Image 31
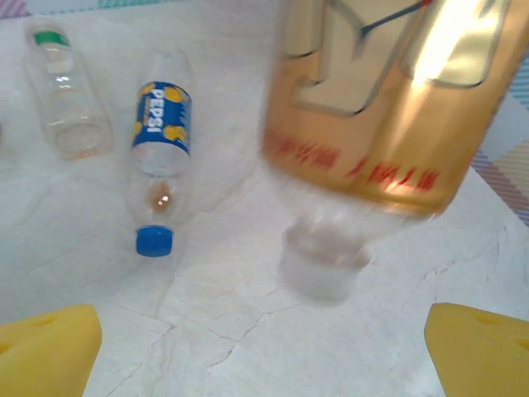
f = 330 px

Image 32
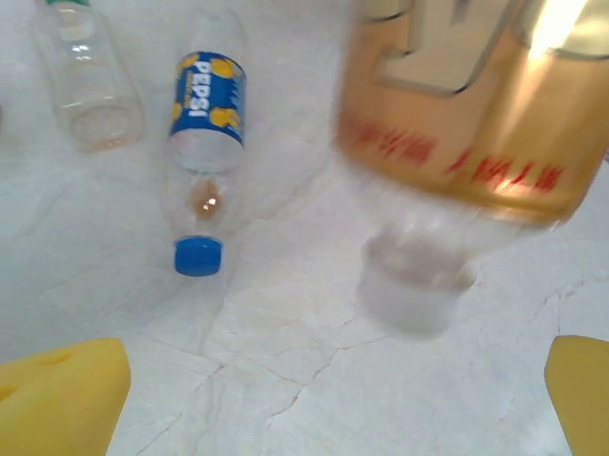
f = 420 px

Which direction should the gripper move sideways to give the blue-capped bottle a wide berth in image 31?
right
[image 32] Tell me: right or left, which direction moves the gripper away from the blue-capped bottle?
right
